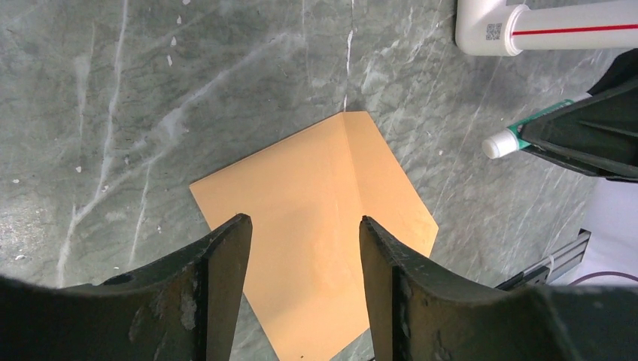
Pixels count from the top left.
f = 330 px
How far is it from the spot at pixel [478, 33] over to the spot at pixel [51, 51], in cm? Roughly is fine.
26
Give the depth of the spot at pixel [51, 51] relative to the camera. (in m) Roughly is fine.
0.13
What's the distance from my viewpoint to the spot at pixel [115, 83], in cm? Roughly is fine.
15
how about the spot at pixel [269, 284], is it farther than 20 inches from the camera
No.
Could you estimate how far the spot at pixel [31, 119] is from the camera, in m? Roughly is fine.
0.14
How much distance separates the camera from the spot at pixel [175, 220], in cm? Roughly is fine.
19
